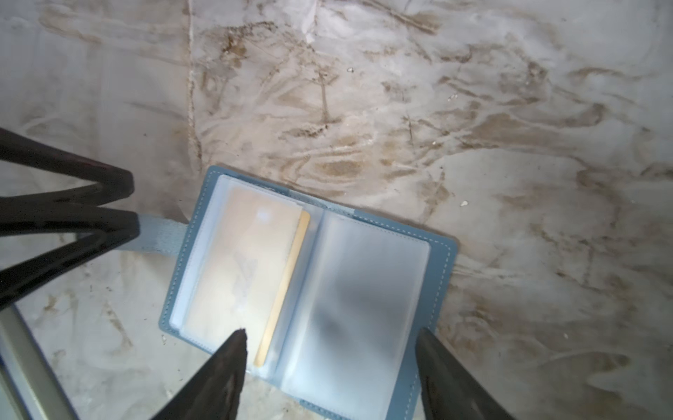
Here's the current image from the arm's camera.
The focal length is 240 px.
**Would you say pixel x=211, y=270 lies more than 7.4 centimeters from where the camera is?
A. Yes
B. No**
A

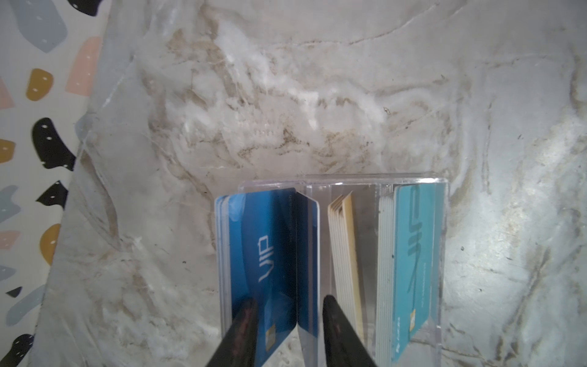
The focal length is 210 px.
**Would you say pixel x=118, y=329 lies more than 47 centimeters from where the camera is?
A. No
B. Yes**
A

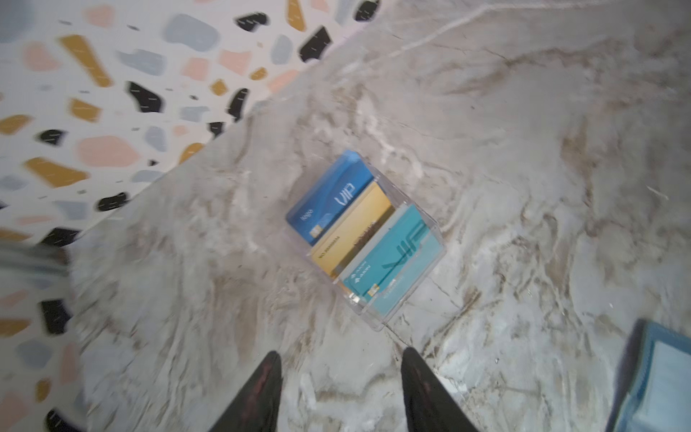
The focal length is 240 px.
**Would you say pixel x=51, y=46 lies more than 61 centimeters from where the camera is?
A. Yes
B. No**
B

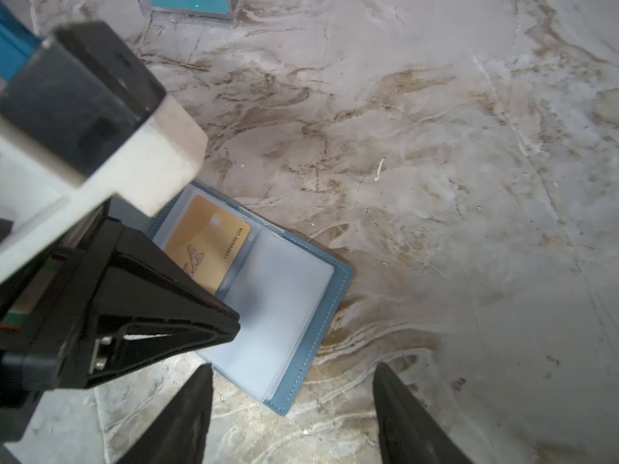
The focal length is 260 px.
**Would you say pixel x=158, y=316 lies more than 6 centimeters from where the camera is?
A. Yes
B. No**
A

